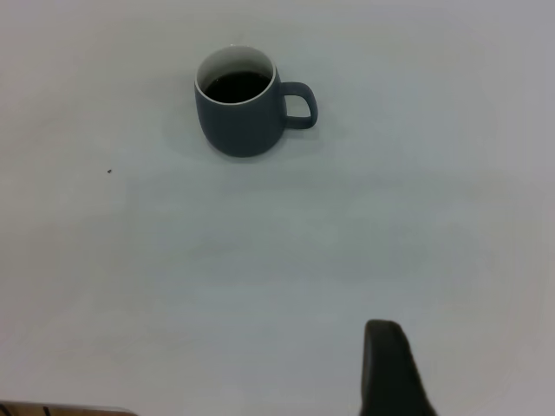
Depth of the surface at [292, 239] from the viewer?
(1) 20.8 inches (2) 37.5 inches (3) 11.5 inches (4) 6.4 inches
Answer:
1
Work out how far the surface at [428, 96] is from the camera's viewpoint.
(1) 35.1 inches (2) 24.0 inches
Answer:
2
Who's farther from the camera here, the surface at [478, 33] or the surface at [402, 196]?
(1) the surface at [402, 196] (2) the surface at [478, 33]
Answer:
2
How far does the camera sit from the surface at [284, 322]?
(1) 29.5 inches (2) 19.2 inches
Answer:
2
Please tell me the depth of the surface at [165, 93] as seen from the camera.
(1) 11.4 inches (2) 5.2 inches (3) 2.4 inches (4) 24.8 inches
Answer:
4
